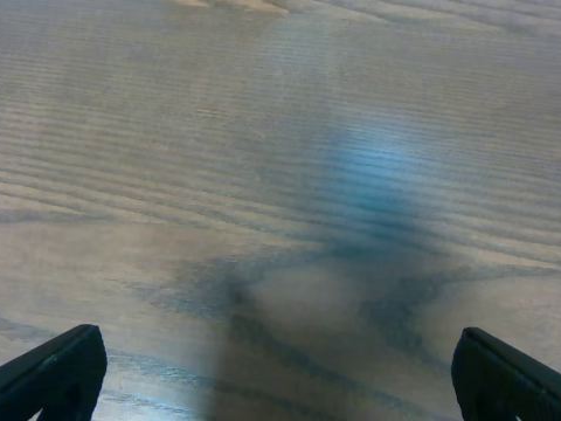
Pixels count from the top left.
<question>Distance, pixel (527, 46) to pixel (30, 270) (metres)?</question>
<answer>0.36 m.</answer>
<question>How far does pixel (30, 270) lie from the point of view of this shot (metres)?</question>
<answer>0.20 m.</answer>
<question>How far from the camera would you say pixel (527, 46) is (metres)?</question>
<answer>0.27 m.</answer>
